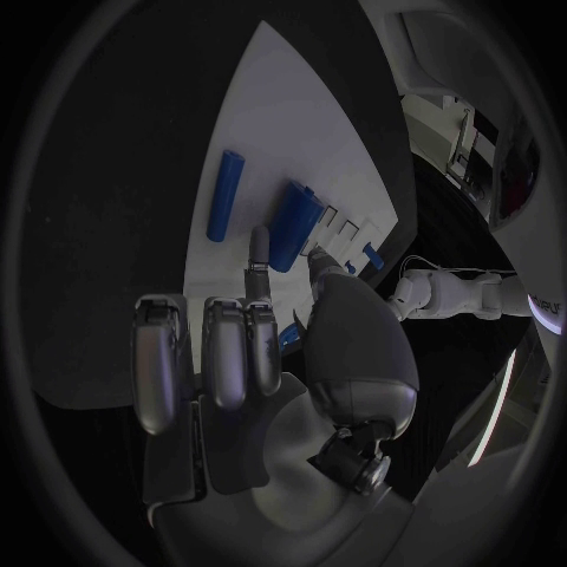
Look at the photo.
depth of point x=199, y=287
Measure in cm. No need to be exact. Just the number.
14
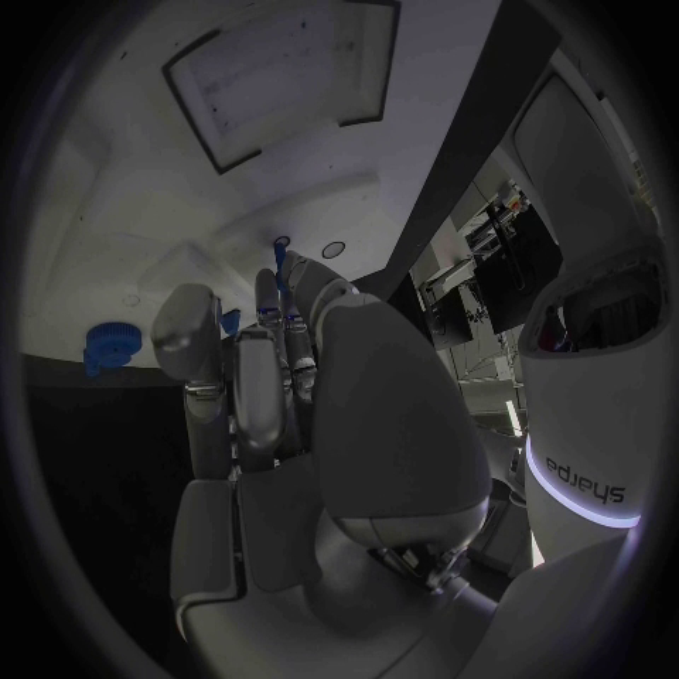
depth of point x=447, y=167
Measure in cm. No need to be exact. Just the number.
12
